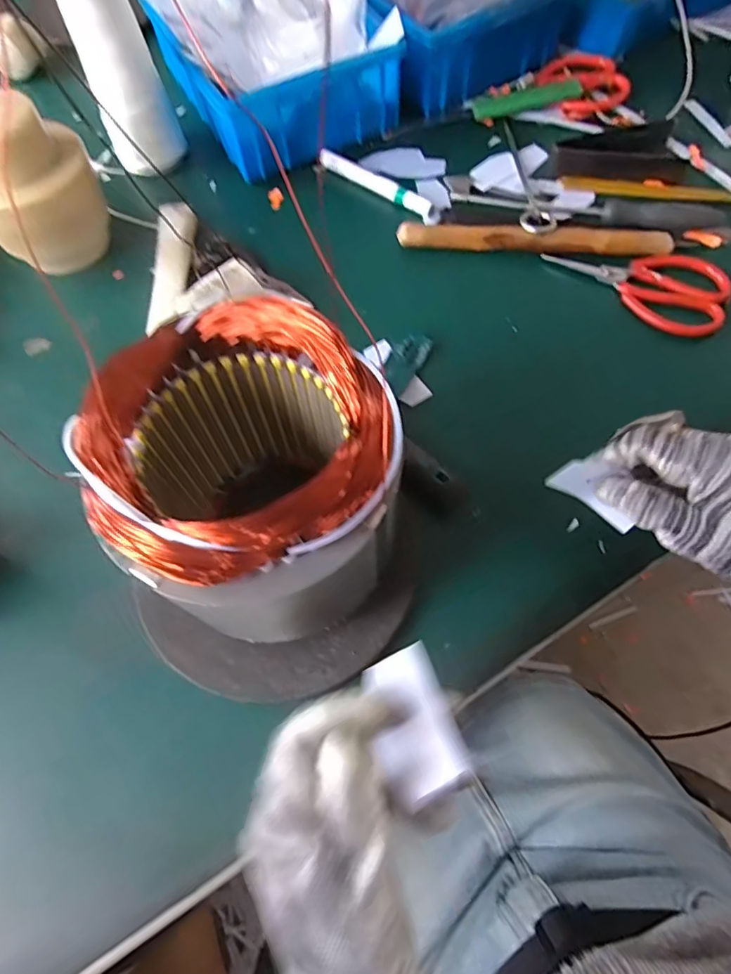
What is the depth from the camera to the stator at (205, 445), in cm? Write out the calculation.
Edge pixels: (248, 297), (248, 642)
Real size parallel to the image plane ≈ 19.3 cm
Apparent size = 642 − 297 = 345 px
Focal length ≈ 540 px
Distance = focal length × real size ÷ apparent size = 540 × 19.3 ÷ 345 = 30.2 cm
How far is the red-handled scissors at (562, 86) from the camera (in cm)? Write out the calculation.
Edge pixels: (470, 101), (629, 95)
Real size parallel to the image plane ≈ 18.1 cm
Apparent size = √((629 − 470)² + (101 − 95)²) = 159 px
Distance = focal length × real size ÷ apparent size = 540 × 18.1 ÷ 159 = 61.5 cm
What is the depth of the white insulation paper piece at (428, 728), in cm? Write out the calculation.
Edge pixels: (382, 659), (440, 798)
Real size parallel to the image plane ≈ 6.2 cm
Apparent size = √((440 − 382)² + (798 − 659)²) = 151 px
Distance = focal length × real size ÷ apparent size = 540 × 6.2 ÷ 151 = 22.2 cm
